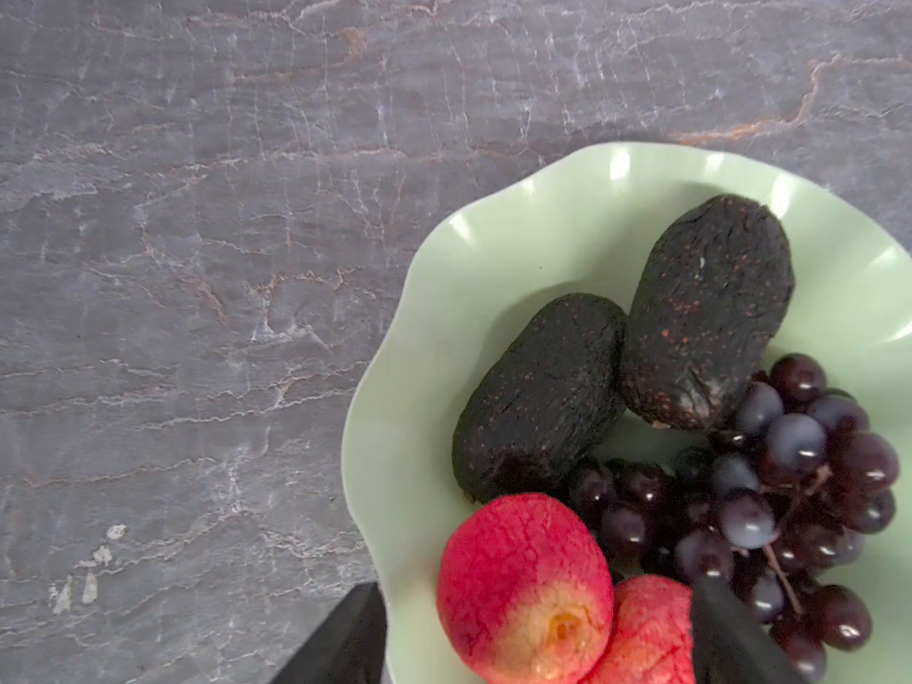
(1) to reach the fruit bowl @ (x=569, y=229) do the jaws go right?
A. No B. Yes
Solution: B.
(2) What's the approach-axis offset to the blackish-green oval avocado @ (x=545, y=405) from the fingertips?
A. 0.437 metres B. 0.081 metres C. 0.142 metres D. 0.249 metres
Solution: B.
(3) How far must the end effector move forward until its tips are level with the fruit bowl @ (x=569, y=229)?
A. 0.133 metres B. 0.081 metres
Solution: A.
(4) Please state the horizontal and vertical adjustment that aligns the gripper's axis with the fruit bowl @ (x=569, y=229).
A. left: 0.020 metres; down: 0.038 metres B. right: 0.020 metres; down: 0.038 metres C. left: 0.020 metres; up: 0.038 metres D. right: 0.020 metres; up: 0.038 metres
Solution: D.
